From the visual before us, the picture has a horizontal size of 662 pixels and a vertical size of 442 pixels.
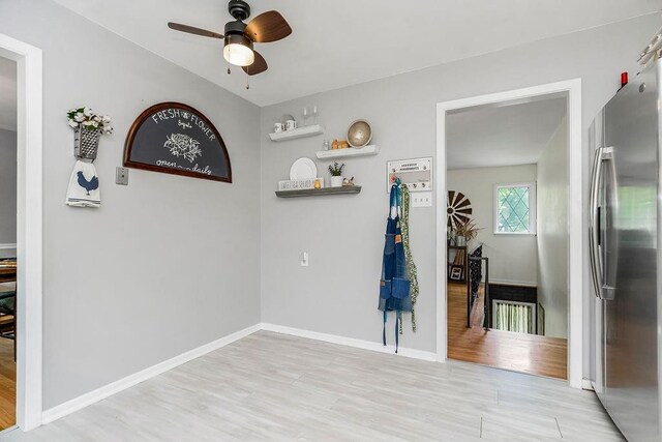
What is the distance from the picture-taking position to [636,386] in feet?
5.14

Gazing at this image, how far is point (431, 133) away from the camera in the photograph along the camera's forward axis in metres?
2.83

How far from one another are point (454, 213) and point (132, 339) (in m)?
7.15

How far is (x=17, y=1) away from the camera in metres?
1.84

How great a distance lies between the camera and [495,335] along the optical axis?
3402 millimetres

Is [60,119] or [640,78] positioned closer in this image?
[640,78]

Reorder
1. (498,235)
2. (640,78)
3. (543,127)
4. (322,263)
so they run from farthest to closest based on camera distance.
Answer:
(498,235) > (543,127) > (322,263) > (640,78)

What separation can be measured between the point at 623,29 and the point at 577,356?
2296 millimetres

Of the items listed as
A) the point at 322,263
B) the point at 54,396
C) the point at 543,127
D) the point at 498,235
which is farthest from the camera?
the point at 498,235

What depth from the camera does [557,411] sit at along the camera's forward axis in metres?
2.03

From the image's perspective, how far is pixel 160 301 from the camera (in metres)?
2.63

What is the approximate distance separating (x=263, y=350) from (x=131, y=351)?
42.9 inches

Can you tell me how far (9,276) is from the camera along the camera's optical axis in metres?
2.72

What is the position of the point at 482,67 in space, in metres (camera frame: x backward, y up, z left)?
(-2.65, 1.26, -1.25)

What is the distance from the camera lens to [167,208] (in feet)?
8.82

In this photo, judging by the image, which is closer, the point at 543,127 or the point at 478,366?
the point at 478,366

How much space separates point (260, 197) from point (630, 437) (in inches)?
135

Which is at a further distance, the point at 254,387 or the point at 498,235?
the point at 498,235

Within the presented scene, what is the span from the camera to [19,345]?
1.88 m

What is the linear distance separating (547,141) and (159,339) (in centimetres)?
586

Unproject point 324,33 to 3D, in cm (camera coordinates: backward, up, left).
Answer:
(-233, 135, 5)

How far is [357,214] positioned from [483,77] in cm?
159

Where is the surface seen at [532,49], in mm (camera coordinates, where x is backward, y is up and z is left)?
(-2479, 1320, -1547)
